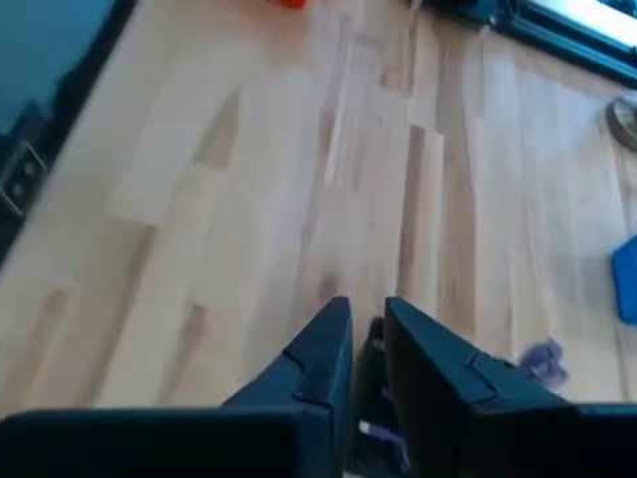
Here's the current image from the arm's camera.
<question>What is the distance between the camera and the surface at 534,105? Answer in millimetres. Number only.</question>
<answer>577</answer>
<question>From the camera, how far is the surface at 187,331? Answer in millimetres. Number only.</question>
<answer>348</answer>
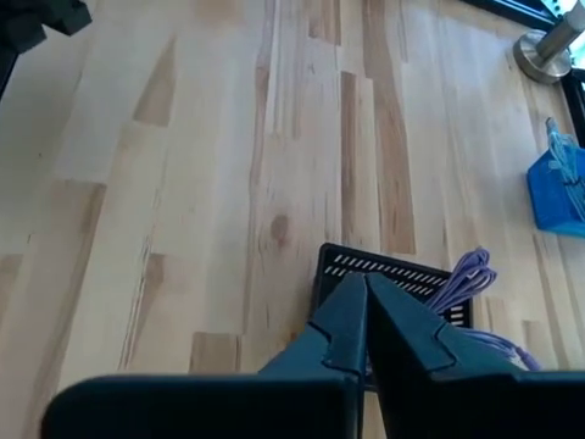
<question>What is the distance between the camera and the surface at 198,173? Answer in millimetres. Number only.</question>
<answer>391</answer>
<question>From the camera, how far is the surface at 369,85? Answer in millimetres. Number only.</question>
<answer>498</answer>
